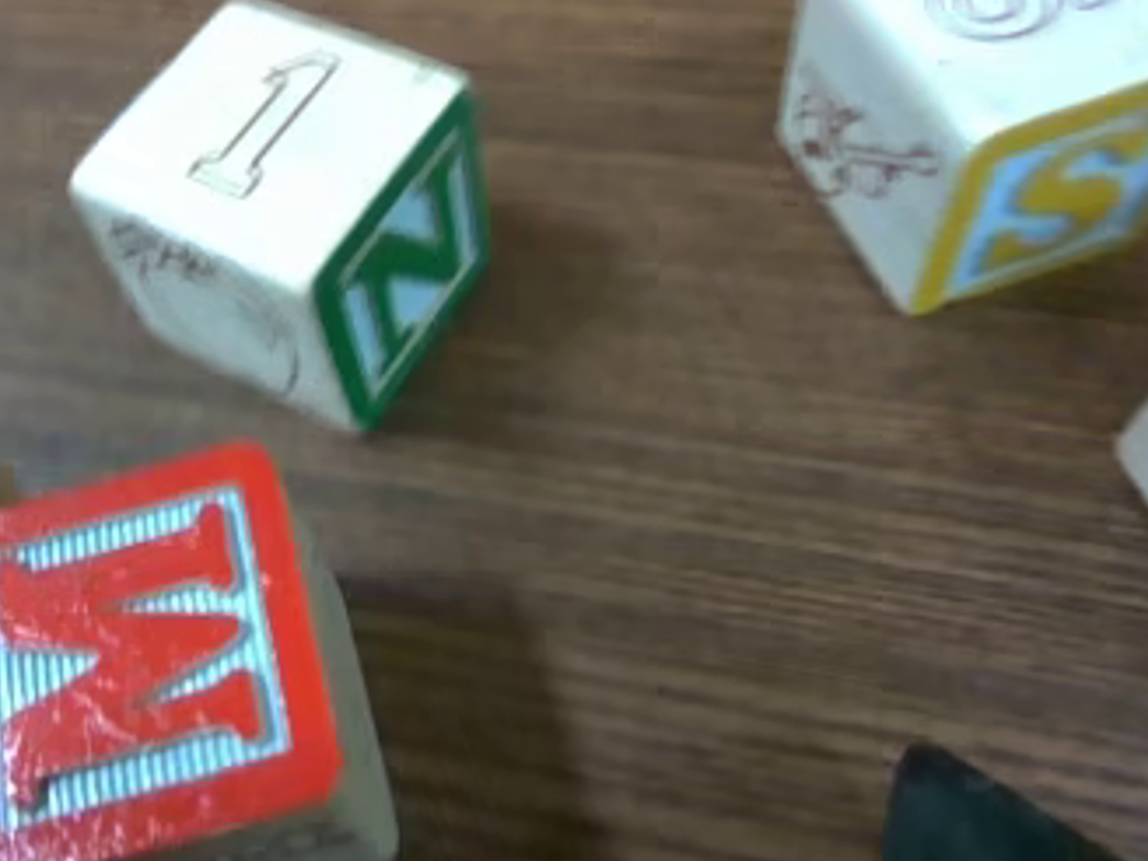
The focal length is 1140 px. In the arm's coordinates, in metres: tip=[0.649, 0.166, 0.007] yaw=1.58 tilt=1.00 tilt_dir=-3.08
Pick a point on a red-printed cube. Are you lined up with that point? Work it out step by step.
Red-printed cube: at (159, 775)
Going straight down, the gripper lands at: (439, 848)
Error right in the image ~ -0.018 m
Error up in the image ~ -0.001 m
Image right, in the arm's axes = (cos(yaw), sin(yaw)) = (cos(1.58), sin(1.58)) = (-0.009, 1.000)
Image up, in the arm's axes = (-sin(yaw), cos(yaw)) = (-1.000, -0.009)
Move = error right * image right + error up * image up = -0.018 * (-0.009, 1.000) + (-0.001) * (-1.000, -0.009) = (0.001, -0.018) m
Target = tip + move = (0.649, 0.166) + (0.001, -0.018) = (0.650, 0.148) m
Distance to move = sqrt(0.001**2 + (-0.018)**2) = 0.018 m
Lined up (within 0.02 m)? 0.018 < 0.02, so yes
